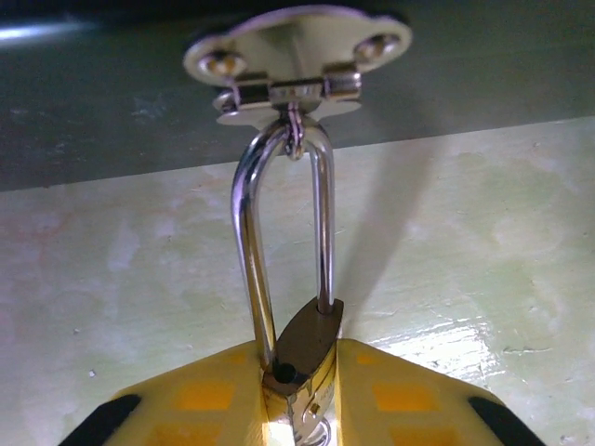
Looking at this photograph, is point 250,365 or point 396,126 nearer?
point 250,365

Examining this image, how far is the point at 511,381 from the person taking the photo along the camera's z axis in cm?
12.0

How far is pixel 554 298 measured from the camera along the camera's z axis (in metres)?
0.120

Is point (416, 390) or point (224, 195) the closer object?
point (416, 390)

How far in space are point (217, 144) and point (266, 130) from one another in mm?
33

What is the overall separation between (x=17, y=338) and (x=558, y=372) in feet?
0.568

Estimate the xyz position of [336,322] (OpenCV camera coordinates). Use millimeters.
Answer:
(10, 26, 95)

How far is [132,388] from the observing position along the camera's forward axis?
0.067m

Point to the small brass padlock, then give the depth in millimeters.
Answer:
(311, 342), 88 millimeters

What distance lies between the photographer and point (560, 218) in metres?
0.120

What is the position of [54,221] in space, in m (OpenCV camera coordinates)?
(-0.074, 0.000, 0.110)

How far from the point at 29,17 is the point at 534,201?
13.5 cm

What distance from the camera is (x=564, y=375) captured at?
0.396 ft

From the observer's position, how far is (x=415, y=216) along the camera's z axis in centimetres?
11.7

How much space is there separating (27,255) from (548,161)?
16.8 centimetres

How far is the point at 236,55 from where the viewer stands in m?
0.045

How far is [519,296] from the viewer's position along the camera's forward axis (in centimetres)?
12.0

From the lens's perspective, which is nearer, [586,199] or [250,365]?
[250,365]
